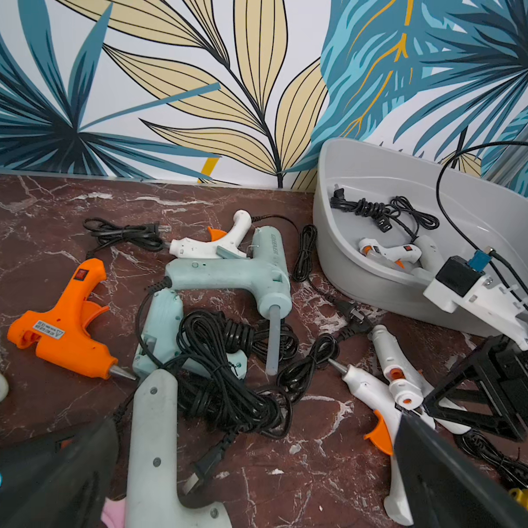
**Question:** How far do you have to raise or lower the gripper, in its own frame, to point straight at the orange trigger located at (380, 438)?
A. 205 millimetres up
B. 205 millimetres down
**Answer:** B.

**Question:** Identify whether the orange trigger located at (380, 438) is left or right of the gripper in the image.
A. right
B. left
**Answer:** A.

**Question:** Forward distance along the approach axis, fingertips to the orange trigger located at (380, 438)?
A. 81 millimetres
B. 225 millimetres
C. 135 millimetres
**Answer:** C.

